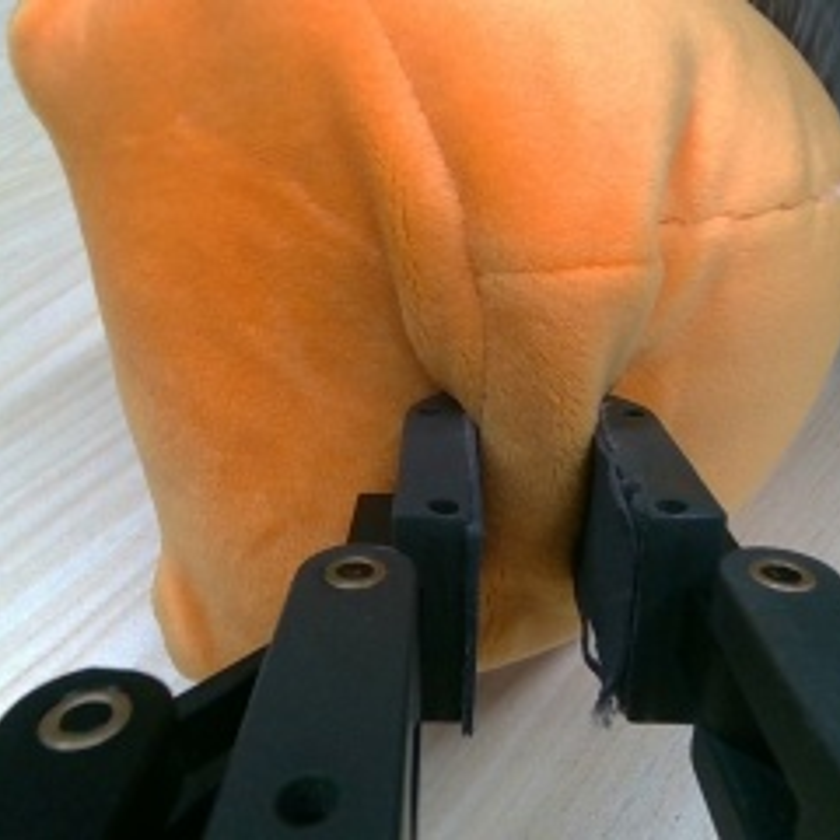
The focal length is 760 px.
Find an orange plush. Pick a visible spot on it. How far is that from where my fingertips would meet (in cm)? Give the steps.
Where the fingertips would meet: pixel (523, 470), depth ≈ 11.4 cm
Orange plush: pixel (502, 201), depth ≈ 8.5 cm
Forward = object depth - fingertip depth = 8.5 - 11.4 = -2.9 cm
Right of the fingertips ≈ -0.5 cm
Down from the fingertips ≈ -3.2 cm
Total distance = √(forward² + right² + down²) = √((-2.9)² + (-0.5)² + (-3.2)²) = 4.3 cm
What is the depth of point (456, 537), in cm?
7.4
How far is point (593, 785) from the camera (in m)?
0.131
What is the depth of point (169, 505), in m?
0.104
